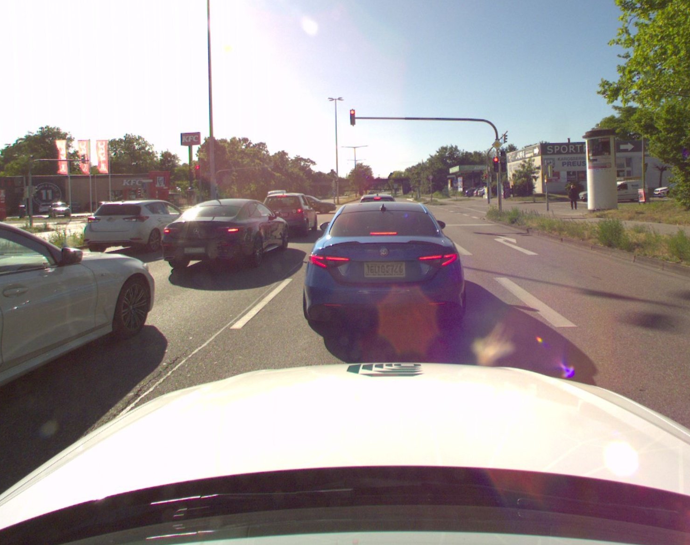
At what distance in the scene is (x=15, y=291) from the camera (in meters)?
3.61

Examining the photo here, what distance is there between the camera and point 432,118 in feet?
76.9

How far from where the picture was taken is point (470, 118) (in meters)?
23.2

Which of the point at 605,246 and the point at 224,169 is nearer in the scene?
the point at 605,246

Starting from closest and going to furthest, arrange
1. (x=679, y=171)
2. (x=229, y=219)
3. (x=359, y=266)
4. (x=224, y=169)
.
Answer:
(x=359, y=266) → (x=229, y=219) → (x=679, y=171) → (x=224, y=169)

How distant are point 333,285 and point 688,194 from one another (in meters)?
16.2

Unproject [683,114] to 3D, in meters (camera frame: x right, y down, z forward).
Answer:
(13.35, -6.04, 16.14)

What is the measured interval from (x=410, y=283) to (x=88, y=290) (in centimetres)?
304

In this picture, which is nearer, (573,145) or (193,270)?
(193,270)

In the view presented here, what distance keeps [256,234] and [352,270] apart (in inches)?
197

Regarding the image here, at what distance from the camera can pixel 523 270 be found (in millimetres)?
8771

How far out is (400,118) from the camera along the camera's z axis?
23.6m

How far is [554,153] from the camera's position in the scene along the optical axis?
51507 millimetres

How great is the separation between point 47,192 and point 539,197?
68.7 meters

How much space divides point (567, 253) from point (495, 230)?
22.8ft

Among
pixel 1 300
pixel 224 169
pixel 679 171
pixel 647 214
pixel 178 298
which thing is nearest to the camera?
pixel 1 300

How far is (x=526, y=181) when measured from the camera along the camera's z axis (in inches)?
2037

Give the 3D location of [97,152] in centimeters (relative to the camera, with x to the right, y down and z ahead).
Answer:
(-2911, -1424, 5435)

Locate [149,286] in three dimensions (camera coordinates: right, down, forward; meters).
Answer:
(-2.22, 0.11, 5.48)

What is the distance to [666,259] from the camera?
8.56 metres

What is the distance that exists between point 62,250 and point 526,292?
5.83 metres

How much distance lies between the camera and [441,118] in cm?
2344

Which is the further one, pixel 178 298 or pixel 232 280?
pixel 232 280
